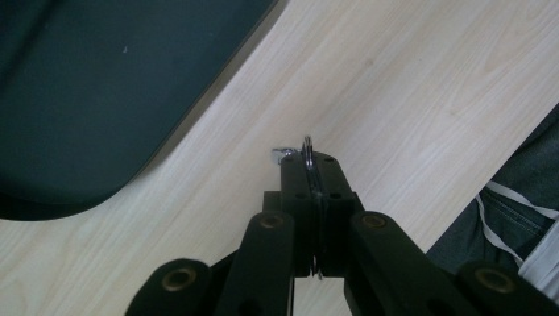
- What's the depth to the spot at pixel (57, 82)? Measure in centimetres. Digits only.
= 19.0
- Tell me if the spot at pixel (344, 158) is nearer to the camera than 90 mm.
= no
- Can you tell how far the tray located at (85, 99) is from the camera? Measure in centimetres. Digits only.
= 19.4
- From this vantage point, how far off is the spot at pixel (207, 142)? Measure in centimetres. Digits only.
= 21.1
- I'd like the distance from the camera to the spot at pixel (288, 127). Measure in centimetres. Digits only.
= 21.8
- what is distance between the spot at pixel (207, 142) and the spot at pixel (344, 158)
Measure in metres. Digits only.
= 0.107
